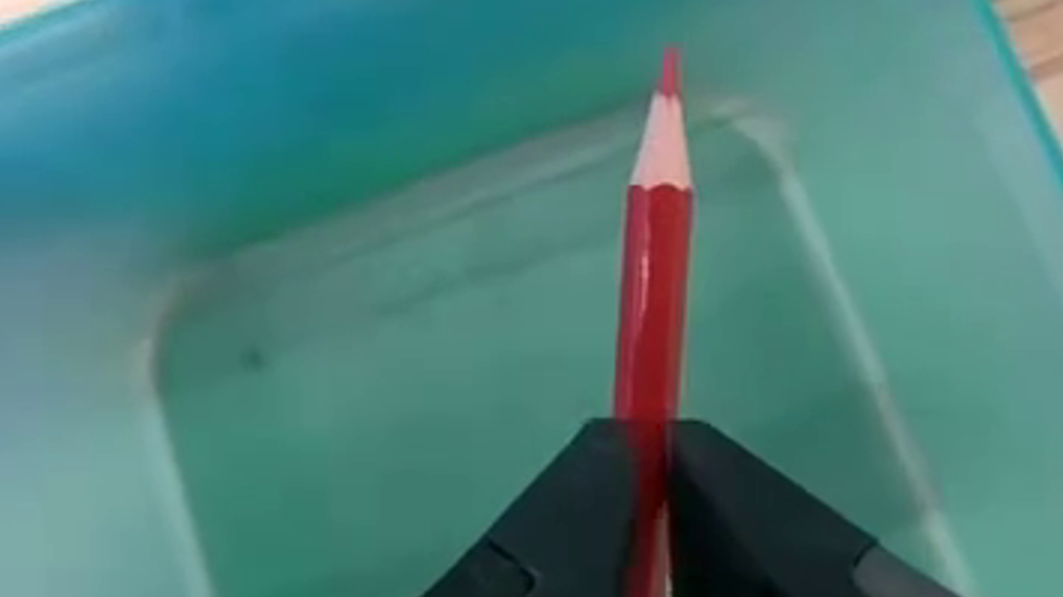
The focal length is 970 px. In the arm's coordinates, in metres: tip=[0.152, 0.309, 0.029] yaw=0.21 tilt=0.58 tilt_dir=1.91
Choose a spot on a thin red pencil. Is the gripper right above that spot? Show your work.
Thin red pencil: pixel (652, 323)
Spot straight below the gripper: (663, 483)
Gap right in the picture ≈ -0.001 m
Gap up in the picture ≈ 0.014 m
Picture right, in the arm's axes = (cos(yaw), sin(yaw)) = (cos(0.21), sin(0.21)) = (0.978, 0.208)
Picture up, in the arm's axes = (-sin(yaw), cos(yaw)) = (-0.208, 0.978)
Move = gap right × picture right + gap up × picture up = -0.001 × (0.978, 0.208) + 0.014 × (-0.208, 0.978) = (-0.004, 0.013) m
New position = tip + move = (0.152, 0.309) + (-0.004, 0.013) = (0.148, 0.322) m
Distance to move = √((-0.004)² + 0.013²) = 0.014 m
Lined up (within 0.02 m)? 0.014 < 0.02, so yes
